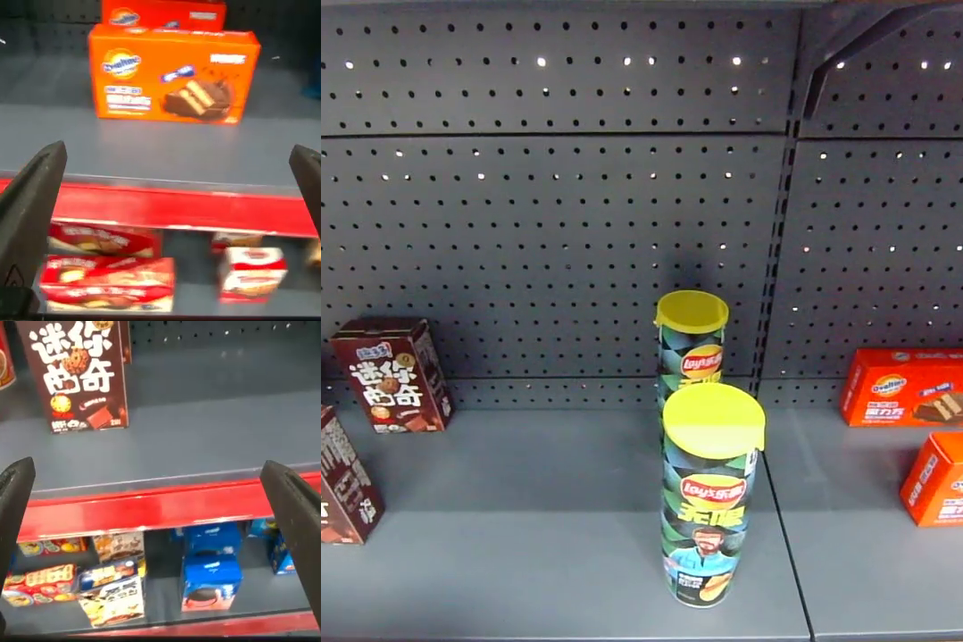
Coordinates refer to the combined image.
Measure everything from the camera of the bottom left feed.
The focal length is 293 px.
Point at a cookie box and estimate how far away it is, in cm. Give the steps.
Pixel: (75, 374)
Endpoints: (34, 377), (124, 376)
Size in pixels = sqrt((124 - 34)**2 + (377 - 376)**2) = 90 px
Physical size ~ 8.2 cm
Distance = focal length * physical size / size in pixels = 293 * 8.2 / 90 = 26.7 cm
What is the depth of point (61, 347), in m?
0.247
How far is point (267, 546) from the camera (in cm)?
63.9
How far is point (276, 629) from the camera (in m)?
0.573
